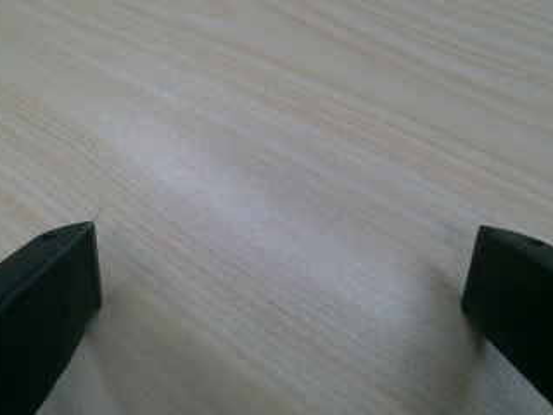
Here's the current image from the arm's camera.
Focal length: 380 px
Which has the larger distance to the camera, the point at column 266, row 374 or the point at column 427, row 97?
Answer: The point at column 427, row 97.
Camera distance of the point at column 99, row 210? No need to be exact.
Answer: 11cm.
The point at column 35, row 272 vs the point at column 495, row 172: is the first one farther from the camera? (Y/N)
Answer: N.
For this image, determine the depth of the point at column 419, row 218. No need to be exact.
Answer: 11cm.
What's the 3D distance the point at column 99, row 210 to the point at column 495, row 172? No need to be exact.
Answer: 12cm.
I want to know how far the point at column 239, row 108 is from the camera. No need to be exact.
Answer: 13cm.
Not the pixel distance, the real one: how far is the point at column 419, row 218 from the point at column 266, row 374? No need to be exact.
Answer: 6cm.
